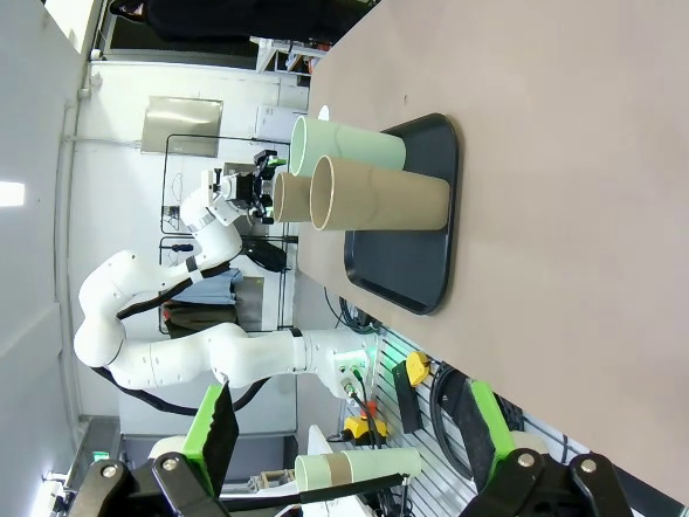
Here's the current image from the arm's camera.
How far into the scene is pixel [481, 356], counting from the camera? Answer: 17.3 in
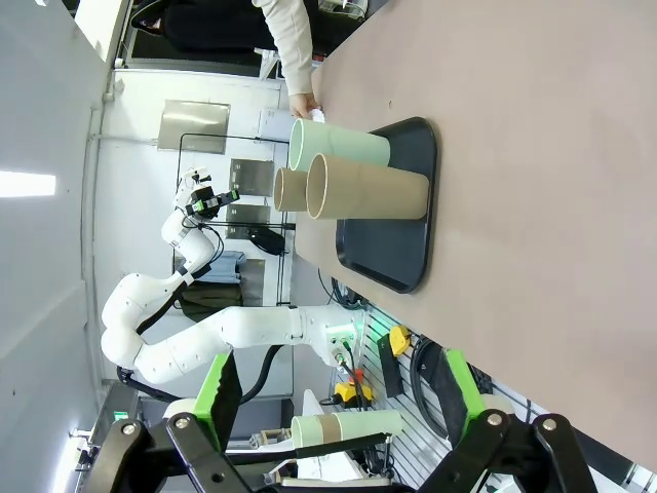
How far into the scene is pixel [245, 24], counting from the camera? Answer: 75.4 in
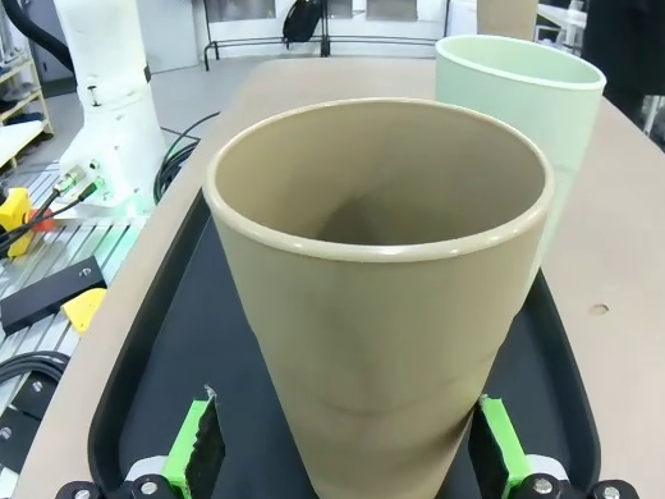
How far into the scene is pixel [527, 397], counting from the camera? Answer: 9.0 in
